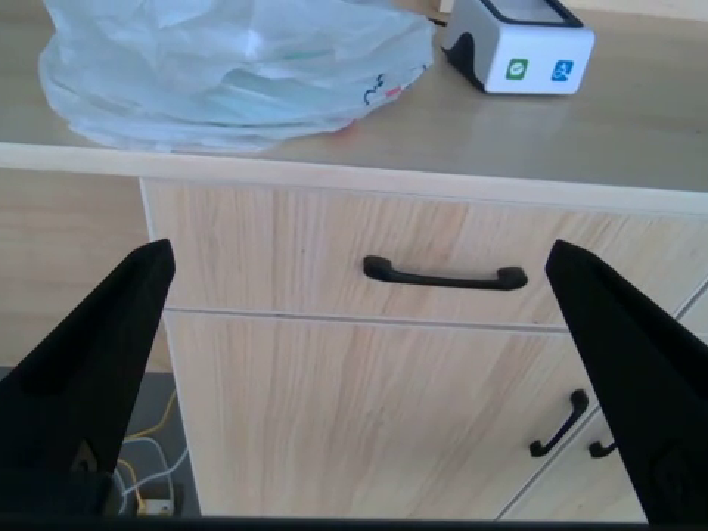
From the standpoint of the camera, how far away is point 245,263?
42.0 cm

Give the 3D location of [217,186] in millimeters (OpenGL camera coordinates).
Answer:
(-104, 60, -369)

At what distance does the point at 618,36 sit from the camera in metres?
0.63

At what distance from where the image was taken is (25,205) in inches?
37.98

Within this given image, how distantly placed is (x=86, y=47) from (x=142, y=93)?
0.187 feet

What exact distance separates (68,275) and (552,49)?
1095 millimetres

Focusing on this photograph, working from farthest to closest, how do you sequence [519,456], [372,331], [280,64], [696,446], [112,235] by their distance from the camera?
[112,235], [519,456], [372,331], [280,64], [696,446]

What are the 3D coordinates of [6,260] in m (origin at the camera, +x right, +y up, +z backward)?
(-0.786, 0.012, -1.049)

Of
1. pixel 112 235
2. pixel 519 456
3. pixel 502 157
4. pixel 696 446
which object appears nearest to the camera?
pixel 696 446

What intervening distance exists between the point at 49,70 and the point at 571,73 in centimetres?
43.9

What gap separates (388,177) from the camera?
1.180 ft

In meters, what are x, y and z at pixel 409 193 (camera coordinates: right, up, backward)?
(0.043, 0.053, -0.368)

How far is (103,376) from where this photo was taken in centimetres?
8.7

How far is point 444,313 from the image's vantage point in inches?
18.45

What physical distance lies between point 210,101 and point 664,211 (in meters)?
0.35

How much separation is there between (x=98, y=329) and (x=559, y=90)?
46.3cm

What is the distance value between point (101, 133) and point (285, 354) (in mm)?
274

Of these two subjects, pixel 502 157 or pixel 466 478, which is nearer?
pixel 502 157

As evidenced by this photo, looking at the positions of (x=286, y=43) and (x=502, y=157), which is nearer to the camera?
(x=286, y=43)

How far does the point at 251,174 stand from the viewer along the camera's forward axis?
358mm

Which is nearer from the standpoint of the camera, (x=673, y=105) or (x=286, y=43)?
(x=286, y=43)

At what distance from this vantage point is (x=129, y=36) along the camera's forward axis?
32.9 centimetres

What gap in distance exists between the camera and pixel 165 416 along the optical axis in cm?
124.0
